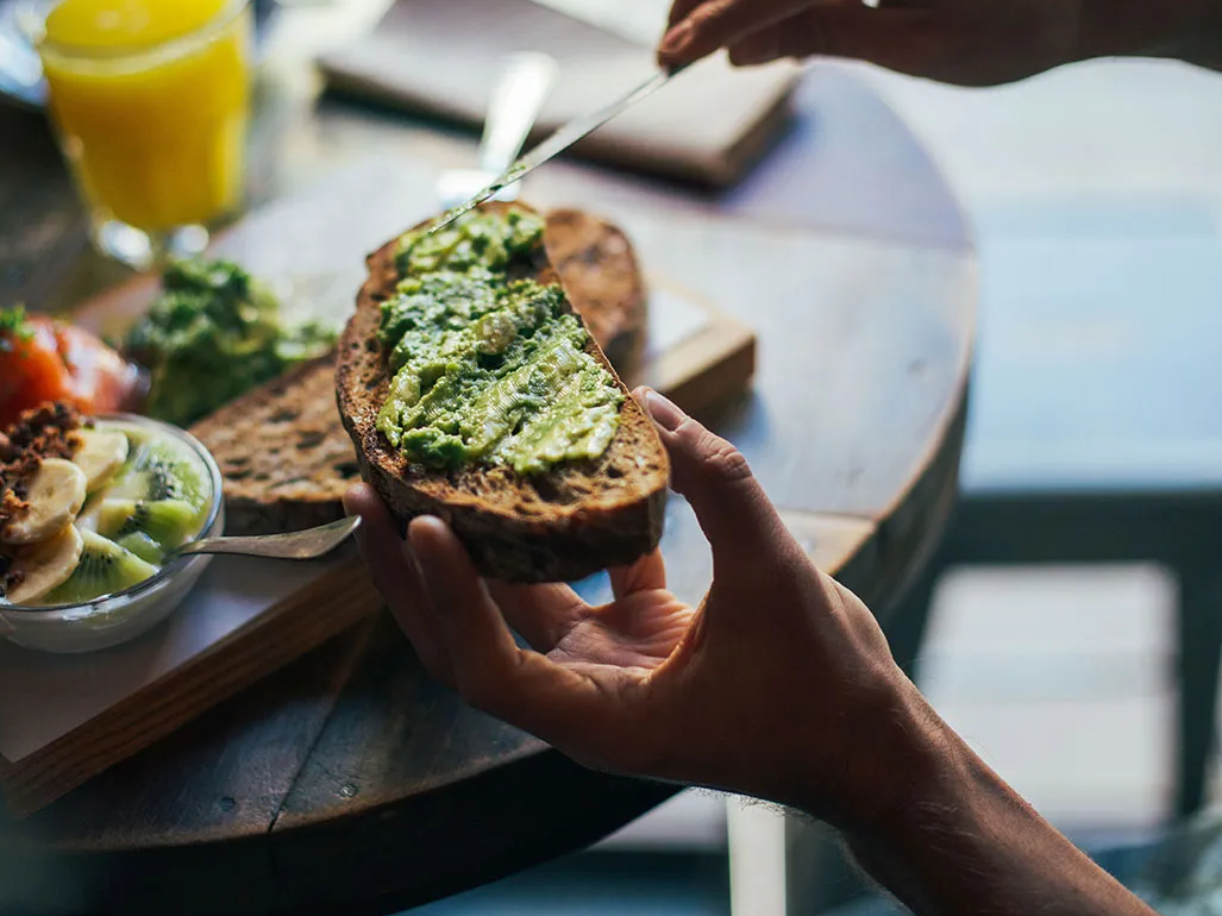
The camera sees the glass of orange juice at a depth of 756 mm.
Measured from the camera, the avocado toast at (497, 403) is 557 mm away.
The z-distance from the camera to the small glass dish at (107, 608) is 557 mm.
